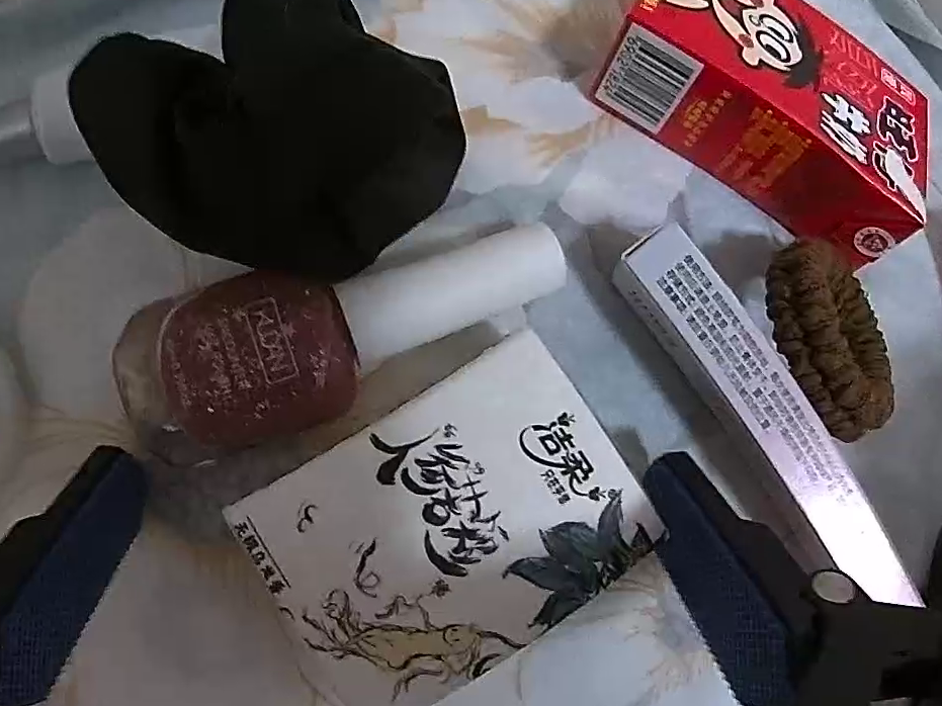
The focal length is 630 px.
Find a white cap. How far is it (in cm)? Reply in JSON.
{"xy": [398, 309], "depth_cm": 10.0}
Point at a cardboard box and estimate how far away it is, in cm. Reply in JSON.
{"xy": [724, 67], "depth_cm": 10.2}
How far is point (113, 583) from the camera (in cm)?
9.8
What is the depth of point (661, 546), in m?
0.093
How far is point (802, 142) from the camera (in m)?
0.102
